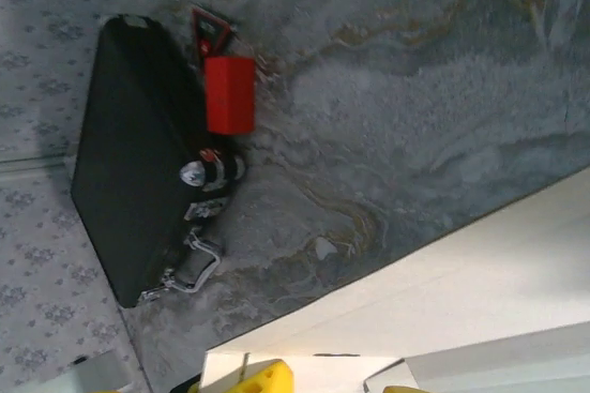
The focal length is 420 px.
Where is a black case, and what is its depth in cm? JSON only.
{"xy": [146, 215], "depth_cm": 42.9}
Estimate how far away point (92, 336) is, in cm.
76.0
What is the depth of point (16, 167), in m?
0.790
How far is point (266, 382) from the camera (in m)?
0.240
